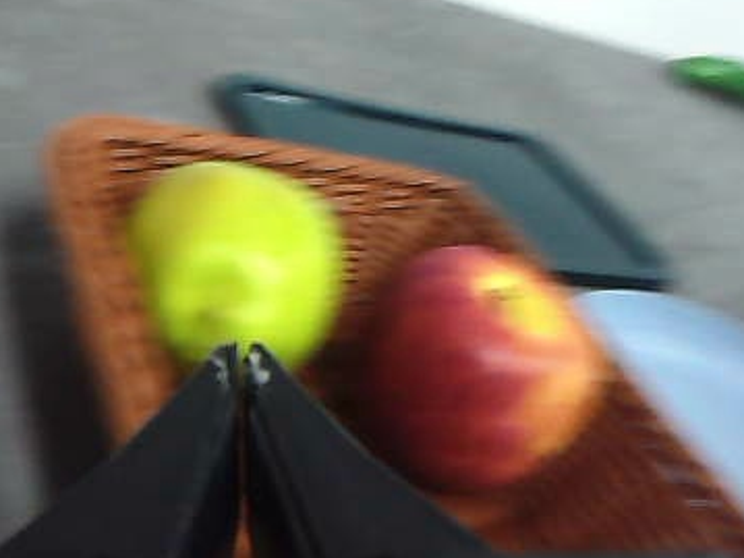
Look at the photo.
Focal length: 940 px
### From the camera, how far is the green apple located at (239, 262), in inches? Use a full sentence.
The depth of the green apple located at (239, 262) is 10.4 in.

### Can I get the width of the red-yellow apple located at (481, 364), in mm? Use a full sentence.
A grasp on the red-yellow apple located at (481, 364) requires a jaw opening of about 70 mm.

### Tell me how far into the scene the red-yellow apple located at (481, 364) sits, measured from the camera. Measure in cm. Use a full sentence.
The distance between the lens and the red-yellow apple located at (481, 364) is 27.9 cm.

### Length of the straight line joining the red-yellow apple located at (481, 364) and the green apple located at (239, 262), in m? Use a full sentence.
The red-yellow apple located at (481, 364) and the green apple located at (239, 262) sit about 0.080 m from each other.

